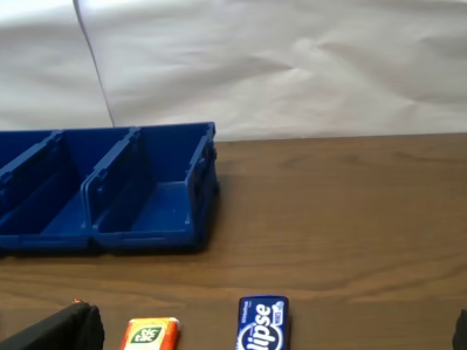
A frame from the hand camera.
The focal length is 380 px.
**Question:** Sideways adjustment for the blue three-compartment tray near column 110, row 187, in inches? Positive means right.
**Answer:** -7.0

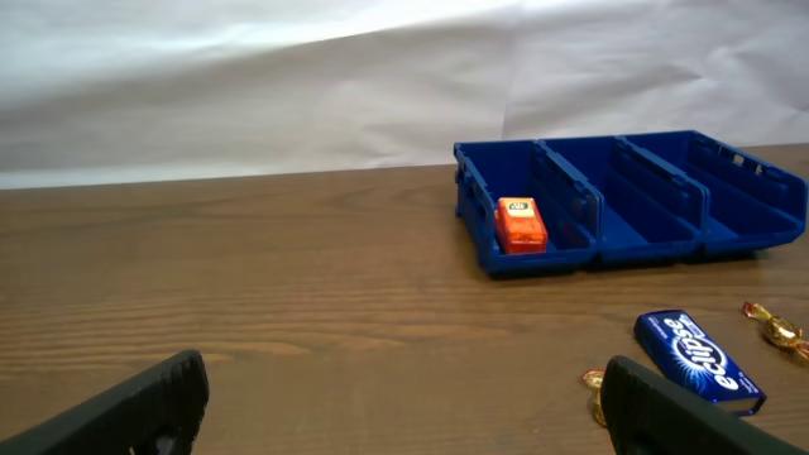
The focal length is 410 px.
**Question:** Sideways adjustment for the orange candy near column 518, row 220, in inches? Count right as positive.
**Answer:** 3.9

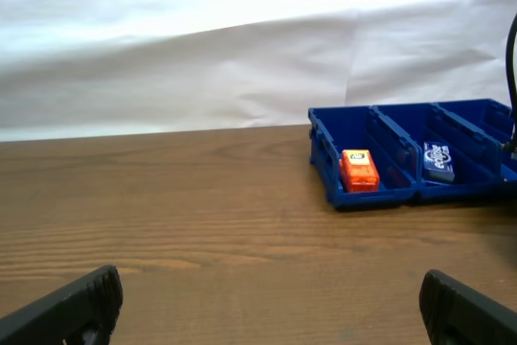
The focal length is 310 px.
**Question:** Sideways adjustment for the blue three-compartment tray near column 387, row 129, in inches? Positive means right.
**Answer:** 5.7

